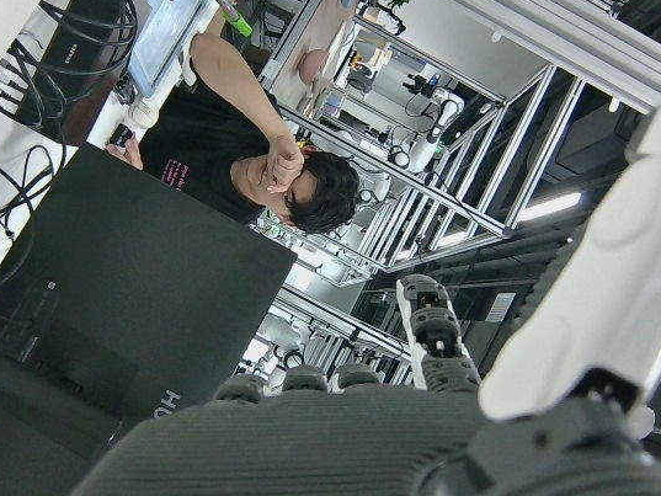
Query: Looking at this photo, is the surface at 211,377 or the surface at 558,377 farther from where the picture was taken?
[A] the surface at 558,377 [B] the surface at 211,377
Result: [B] the surface at 211,377
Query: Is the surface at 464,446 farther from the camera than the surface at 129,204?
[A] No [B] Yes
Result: [A] No
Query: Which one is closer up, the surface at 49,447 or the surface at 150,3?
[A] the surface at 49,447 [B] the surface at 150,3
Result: [A] the surface at 49,447
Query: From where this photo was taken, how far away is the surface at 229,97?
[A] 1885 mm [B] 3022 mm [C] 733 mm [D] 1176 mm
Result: [D] 1176 mm
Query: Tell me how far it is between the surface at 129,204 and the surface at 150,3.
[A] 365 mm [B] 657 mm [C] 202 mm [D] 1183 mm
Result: [A] 365 mm
